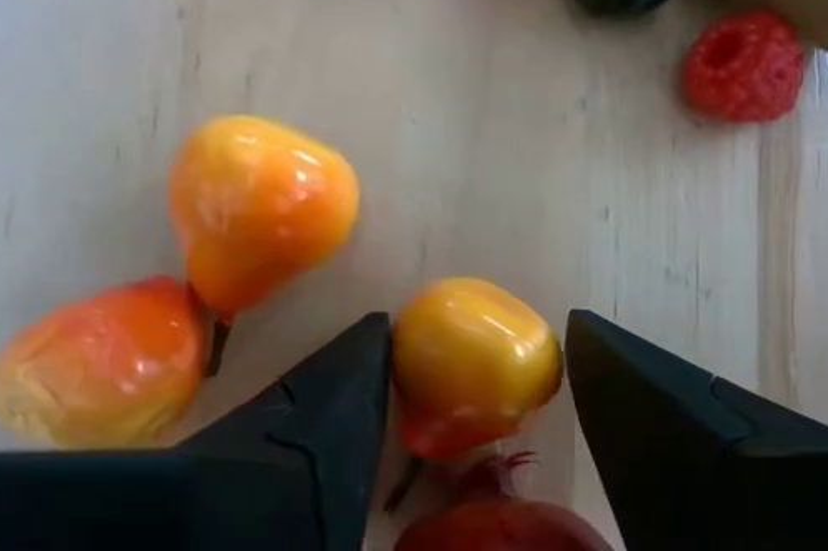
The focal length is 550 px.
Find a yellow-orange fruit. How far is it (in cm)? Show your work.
Position in the image: (472, 360)
Edges: (394, 376), (561, 355)
Size in the image = √((561 - 394)² + (376 - 355)²) = 168 px
Actual size ≈ 3.0 cm
Distance from the camera = focal length · actual size / size in the image = 550 · 3.0 / 168 = 9.8 cm
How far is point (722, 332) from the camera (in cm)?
12.4
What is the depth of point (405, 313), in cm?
10.1
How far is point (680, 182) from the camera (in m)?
0.126
